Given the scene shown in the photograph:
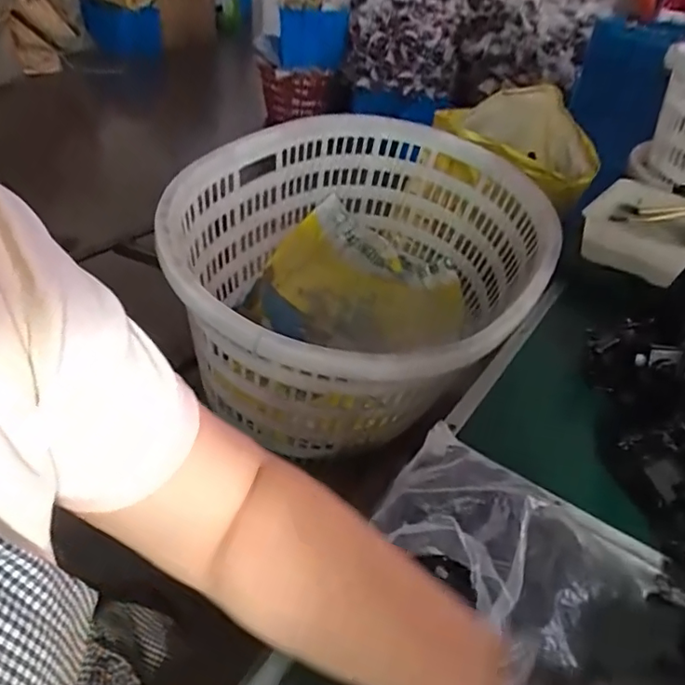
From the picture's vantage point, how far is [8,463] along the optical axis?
216 mm

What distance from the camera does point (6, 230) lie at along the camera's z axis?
0.688 ft

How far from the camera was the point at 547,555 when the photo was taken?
1.312ft

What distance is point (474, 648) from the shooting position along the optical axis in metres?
0.27

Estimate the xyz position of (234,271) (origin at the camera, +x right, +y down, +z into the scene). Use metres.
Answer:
(-0.189, -0.124, 0.963)

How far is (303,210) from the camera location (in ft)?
3.41

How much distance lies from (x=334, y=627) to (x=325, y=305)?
818 millimetres

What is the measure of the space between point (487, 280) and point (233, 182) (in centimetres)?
48.3

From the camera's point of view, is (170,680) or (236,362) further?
(236,362)

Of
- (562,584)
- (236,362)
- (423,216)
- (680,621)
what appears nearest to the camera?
(562,584)

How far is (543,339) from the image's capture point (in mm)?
659

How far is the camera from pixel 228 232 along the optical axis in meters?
0.89

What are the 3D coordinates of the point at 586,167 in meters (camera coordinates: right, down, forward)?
(0.547, -0.391, 1.239)

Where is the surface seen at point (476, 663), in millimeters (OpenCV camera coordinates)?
(64, 154, 265)

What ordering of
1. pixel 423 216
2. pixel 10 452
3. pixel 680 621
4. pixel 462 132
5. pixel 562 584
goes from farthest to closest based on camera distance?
pixel 423 216 > pixel 462 132 > pixel 680 621 > pixel 562 584 > pixel 10 452

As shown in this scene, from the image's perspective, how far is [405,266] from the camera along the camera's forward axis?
1.18m

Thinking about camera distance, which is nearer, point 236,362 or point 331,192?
point 236,362

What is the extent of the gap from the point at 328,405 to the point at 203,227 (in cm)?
35.1

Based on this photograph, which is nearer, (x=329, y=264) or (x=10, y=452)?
(x=10, y=452)

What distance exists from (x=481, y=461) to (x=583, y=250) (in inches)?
17.71

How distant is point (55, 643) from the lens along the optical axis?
9.06 inches

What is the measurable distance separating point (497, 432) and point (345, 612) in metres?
0.49

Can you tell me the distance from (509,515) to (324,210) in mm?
807
